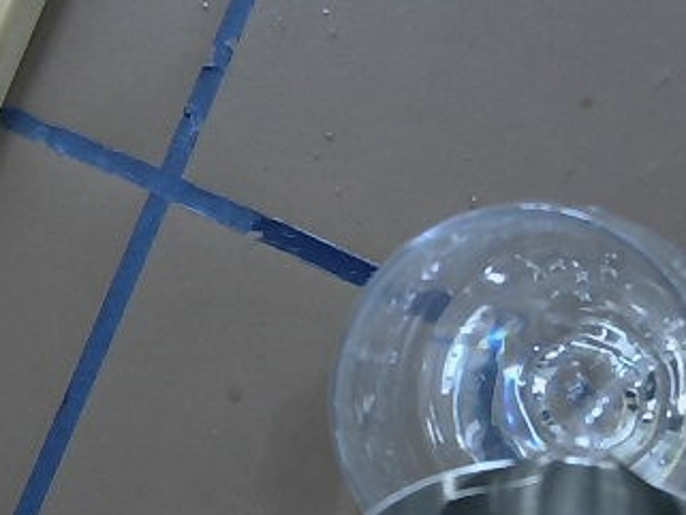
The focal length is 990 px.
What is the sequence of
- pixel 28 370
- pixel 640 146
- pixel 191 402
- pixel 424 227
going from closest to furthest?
pixel 640 146 < pixel 424 227 < pixel 191 402 < pixel 28 370

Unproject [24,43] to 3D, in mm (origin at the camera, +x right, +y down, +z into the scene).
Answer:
(-130, -87, 436)

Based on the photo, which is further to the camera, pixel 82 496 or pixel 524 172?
pixel 82 496

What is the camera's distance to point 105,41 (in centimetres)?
42.7

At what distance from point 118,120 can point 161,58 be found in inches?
1.20

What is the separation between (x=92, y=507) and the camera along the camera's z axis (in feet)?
1.326

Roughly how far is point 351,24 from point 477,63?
0.053 meters

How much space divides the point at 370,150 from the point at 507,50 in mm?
63

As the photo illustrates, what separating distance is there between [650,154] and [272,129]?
14.5cm

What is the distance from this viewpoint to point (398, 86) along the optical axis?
1.250ft

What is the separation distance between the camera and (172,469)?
394mm

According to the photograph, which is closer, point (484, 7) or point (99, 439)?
point (484, 7)

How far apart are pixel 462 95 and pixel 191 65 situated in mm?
112

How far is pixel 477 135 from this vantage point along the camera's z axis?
0.368m

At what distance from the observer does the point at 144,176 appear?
0.414m

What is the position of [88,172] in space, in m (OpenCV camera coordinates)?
(-0.102, -0.034, 0.422)

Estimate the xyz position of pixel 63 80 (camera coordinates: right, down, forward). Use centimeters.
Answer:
(-11.4, -7.2, 43.2)

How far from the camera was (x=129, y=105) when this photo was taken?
42.0 cm

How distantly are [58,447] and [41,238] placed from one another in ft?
0.282

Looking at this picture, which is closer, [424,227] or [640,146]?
[640,146]

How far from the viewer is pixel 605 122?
0.352 m

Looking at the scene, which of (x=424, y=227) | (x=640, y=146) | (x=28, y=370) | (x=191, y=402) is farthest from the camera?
(x=28, y=370)

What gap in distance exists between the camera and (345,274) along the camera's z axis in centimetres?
37.9
